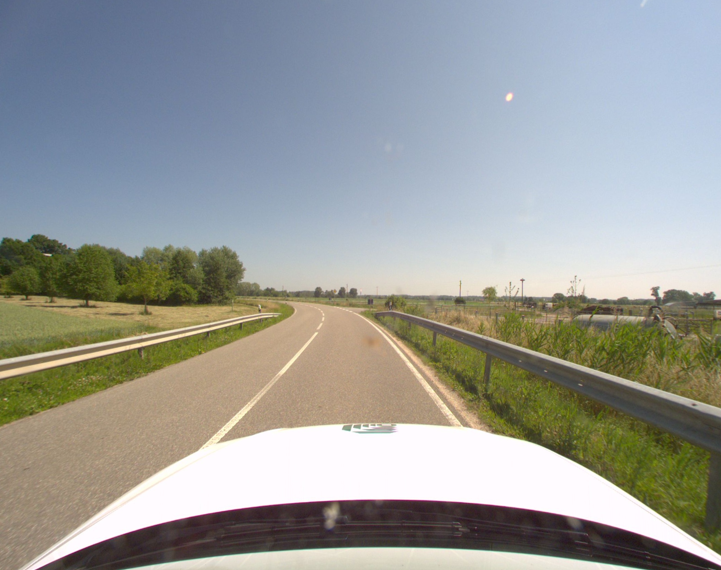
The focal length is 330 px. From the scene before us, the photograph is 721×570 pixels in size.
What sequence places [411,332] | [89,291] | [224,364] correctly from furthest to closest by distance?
[89,291], [411,332], [224,364]

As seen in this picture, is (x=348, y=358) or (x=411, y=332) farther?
(x=411, y=332)

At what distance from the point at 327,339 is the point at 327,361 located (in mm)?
4103

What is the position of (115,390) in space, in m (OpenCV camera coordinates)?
(-4.45, 1.90, 6.05)

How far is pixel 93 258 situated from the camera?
5321 cm

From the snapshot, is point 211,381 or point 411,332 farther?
point 411,332

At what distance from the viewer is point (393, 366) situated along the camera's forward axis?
7.23 m

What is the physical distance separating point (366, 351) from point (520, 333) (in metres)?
4.16

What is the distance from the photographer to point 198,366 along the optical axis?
8160 millimetres

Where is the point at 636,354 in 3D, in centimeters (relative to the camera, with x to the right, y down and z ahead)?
(480, 119, 568)

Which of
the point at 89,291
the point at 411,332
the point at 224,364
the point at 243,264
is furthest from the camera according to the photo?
the point at 243,264

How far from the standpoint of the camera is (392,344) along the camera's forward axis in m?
10.6

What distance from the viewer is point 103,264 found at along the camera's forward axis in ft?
181

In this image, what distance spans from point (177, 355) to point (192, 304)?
67252 millimetres

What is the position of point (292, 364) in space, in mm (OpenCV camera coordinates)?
(-1629, 1880, 7959)

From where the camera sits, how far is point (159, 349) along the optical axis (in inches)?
409

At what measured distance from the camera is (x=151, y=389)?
19.9 feet

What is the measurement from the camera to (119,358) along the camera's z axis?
27.4 feet

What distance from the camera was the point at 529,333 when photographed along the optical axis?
8.87 m

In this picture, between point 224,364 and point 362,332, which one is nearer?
point 224,364

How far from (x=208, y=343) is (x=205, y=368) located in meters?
3.68

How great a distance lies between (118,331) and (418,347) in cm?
1786

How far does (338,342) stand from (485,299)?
2587 centimetres
